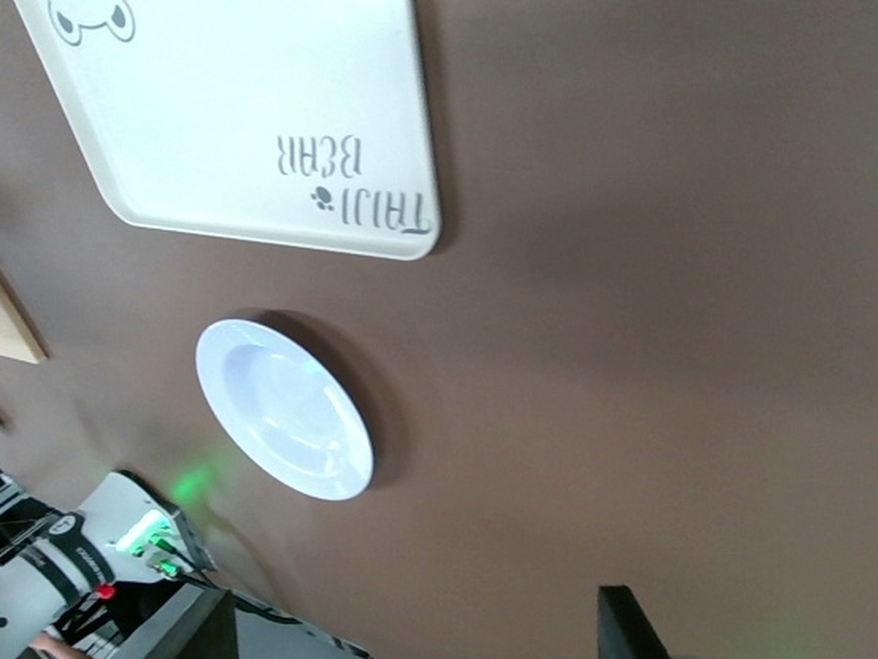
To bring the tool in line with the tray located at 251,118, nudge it left.
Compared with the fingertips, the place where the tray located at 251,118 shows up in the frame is higher.
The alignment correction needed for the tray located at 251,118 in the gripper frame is 0.142 meters to the left and 0.215 meters up.
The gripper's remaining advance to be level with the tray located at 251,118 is 0.323 meters.
